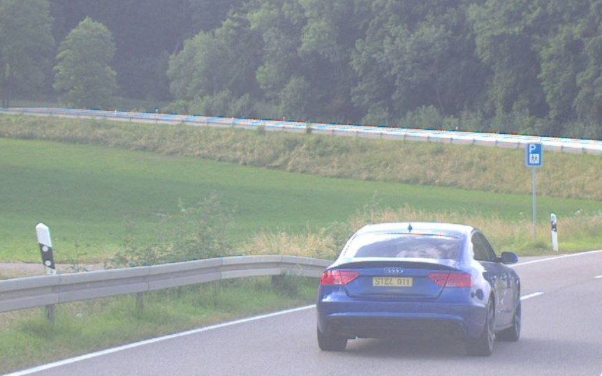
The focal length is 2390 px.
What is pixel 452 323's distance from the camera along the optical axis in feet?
76.7

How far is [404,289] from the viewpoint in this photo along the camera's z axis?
23490 millimetres

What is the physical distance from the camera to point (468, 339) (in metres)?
24.0

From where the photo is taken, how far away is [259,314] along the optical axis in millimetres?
31666

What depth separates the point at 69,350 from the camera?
23330 mm

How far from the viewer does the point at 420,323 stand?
23408mm

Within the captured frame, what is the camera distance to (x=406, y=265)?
23475 millimetres

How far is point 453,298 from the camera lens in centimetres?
2335

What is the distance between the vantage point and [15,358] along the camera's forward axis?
21742 mm
